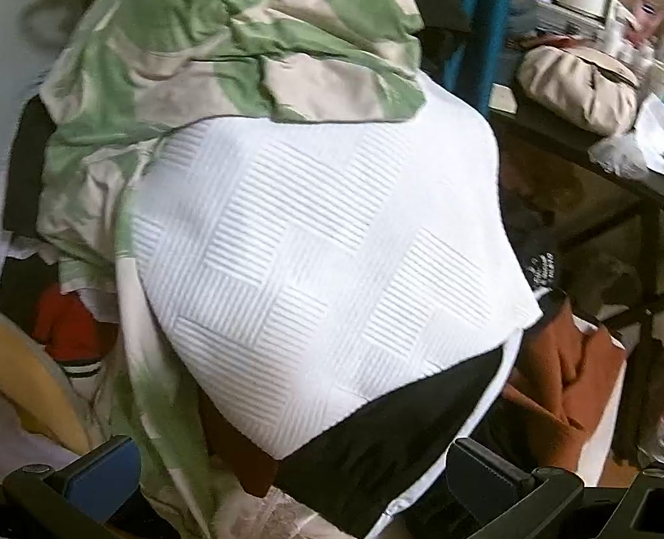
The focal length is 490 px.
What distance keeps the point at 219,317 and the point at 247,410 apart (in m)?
0.08

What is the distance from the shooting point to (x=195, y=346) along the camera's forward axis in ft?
1.21

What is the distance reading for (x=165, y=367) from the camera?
1.272ft

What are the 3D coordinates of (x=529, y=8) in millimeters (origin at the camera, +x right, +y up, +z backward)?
(351, 465, -709)

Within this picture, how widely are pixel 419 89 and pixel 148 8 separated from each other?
0.799ft

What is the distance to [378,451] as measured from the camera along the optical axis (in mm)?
405

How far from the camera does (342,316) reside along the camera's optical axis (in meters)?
0.39

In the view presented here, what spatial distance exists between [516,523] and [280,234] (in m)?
0.32

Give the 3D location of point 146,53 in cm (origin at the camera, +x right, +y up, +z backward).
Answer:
(-15.3, 18.9, -36.3)

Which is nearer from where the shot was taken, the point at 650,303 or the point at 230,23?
the point at 230,23

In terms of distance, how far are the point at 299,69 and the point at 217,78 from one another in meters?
0.07

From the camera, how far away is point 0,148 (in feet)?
4.81

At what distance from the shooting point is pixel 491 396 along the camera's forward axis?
423mm

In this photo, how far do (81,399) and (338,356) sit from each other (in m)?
0.29

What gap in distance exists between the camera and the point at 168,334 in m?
0.37

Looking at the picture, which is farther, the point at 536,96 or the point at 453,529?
the point at 536,96

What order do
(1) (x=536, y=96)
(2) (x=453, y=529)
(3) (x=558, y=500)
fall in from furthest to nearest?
1. (1) (x=536, y=96)
2. (2) (x=453, y=529)
3. (3) (x=558, y=500)

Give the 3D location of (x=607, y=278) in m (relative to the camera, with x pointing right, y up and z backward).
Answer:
(0.687, -0.004, -1.067)

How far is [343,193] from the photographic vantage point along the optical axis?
1.256 ft

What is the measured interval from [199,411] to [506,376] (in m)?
0.29

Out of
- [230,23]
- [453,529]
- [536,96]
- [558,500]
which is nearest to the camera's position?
[558,500]

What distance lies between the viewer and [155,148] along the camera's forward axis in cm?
36.5
